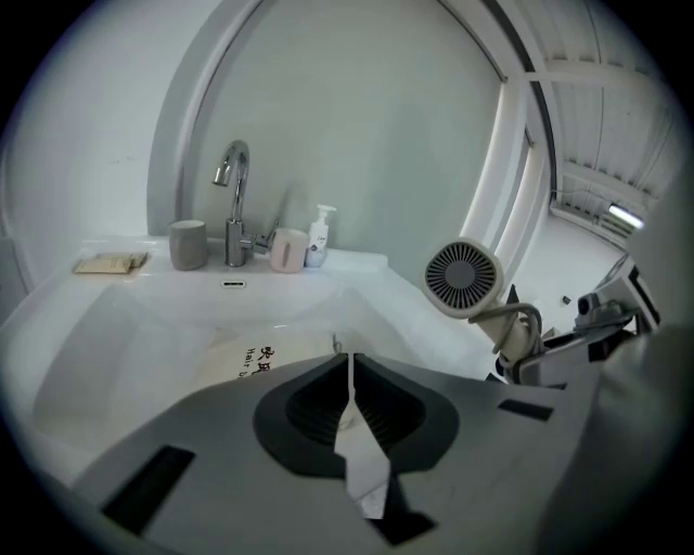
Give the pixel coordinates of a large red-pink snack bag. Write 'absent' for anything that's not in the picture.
absent
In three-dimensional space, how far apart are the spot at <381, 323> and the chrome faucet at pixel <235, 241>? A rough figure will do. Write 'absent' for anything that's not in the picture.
My estimate is 0.38 m.
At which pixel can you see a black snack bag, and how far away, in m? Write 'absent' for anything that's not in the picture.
absent
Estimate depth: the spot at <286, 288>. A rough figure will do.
Somewhere near 0.39 m.
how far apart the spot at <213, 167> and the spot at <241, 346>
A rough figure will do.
roughly 0.52 m
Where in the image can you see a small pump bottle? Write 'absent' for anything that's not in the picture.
<319, 235>
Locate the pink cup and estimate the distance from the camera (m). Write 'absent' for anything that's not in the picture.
<288, 252>, 0.35 m
